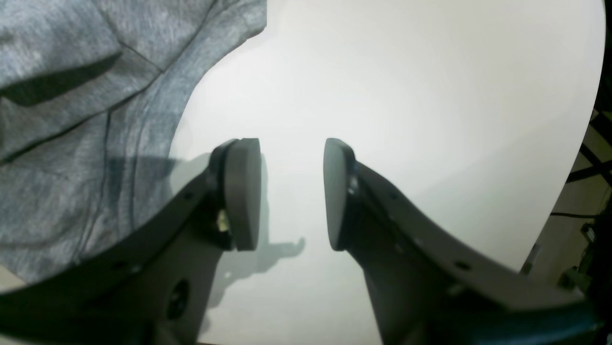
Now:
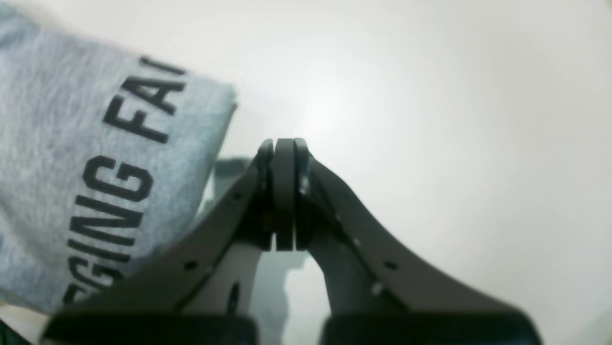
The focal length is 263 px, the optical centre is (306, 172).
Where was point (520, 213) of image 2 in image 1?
[442, 24]
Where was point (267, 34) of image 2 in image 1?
out of view
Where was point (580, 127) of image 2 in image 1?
out of view
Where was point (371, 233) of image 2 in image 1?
on the gripper
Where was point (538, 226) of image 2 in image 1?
[457, 40]
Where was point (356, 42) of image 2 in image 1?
out of view
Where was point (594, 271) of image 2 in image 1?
[497, 91]
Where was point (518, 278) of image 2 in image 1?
[440, 97]
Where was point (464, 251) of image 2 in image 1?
[395, 65]
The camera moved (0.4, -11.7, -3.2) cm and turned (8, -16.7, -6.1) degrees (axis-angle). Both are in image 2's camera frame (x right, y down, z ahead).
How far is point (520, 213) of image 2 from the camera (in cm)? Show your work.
In image 1: (442, 24)
Lens distortion: small
Corrected for the turn = (442, 24) rotated by (-8, 16.7, 6.1) degrees = (562, 63)
Parallax in y = 63 - 213 = -150 px
Pixels from centre = 63 - 172 = -109 px
Depth = (focal length * move down - pixels from centre * move ahead) / parallax = (263 * (-11.7) - (-109) * (-3.2)) / (-150) = (-3077.1 - 348.8) / (-150) = -3425.9 / (-150) = 22.8 cm
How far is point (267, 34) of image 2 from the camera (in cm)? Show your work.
In image 1: out of view, so can't triangulate
Depth ≈ 19.1 cm
